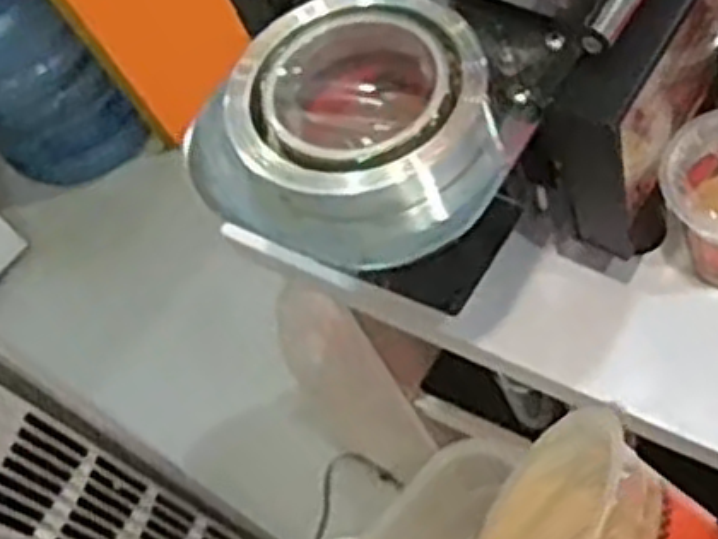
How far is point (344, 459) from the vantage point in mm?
1600

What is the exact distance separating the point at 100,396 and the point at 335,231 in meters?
1.575

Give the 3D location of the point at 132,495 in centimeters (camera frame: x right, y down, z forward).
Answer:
(-14.6, 15.8, 83.8)

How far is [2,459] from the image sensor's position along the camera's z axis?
2.344ft

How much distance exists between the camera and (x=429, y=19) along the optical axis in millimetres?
556

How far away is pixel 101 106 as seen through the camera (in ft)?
6.656

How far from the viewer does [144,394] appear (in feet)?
6.921

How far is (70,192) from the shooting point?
2058mm

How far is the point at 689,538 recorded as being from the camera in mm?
388

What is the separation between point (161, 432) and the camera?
6.921 feet

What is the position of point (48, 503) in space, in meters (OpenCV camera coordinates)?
(-0.181, 0.146, 0.763)

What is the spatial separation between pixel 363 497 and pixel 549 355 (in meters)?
0.965

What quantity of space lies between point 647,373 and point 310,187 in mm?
251

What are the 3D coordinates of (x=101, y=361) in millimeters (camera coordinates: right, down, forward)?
(-415, 157, 2080)

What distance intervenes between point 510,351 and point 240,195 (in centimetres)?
21.5

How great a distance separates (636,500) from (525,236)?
34.6 cm

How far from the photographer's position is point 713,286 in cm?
65.2

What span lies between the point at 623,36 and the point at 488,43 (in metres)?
0.089
